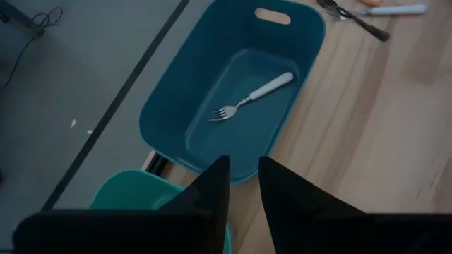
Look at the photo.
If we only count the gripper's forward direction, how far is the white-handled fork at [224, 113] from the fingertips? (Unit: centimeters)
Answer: Something like 30.1 centimeters.
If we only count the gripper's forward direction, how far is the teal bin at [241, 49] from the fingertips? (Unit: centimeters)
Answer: Something like 37.4 centimeters.
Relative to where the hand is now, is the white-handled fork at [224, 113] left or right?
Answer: Left, judging by the image.
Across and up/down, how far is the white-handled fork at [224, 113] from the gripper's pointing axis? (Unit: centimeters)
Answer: Shift 1.6 centimeters to the left and 5.8 centimeters down.
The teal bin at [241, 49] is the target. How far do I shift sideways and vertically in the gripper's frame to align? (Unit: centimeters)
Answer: The in-plane displacement from the gripper axis to the teal bin at [241, 49] amounts to 1.5 centimeters to the right and 5.1 centimeters up.
